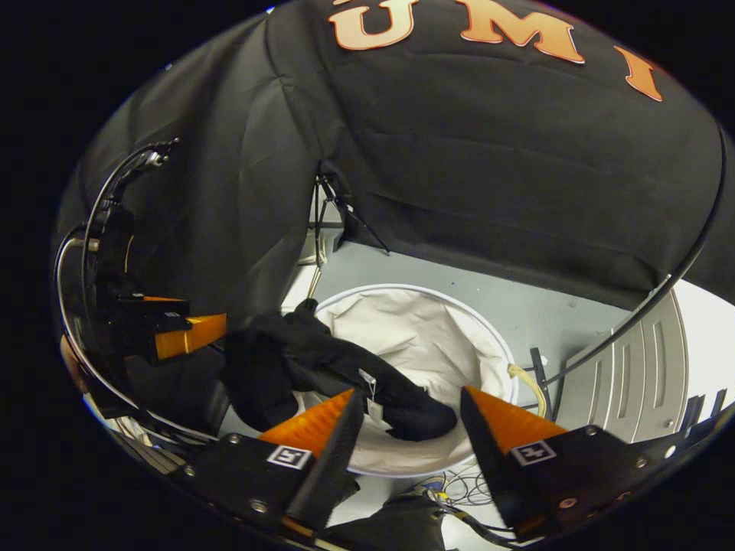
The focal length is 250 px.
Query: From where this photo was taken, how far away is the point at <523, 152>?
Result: Roughly 0.525 meters.
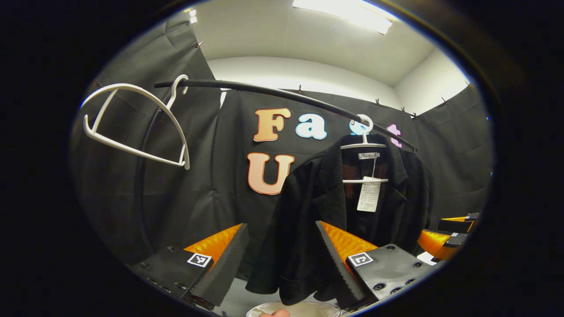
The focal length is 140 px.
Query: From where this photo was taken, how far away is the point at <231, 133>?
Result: Roughly 1.071 meters.
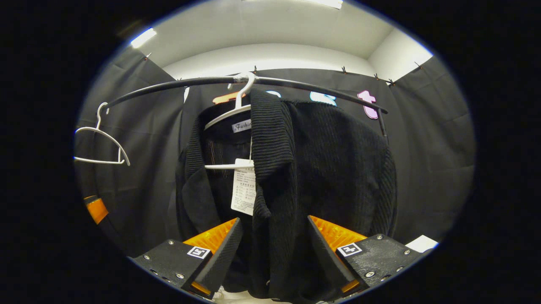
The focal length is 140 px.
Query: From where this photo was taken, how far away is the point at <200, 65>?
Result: Roughly 1.193 meters.
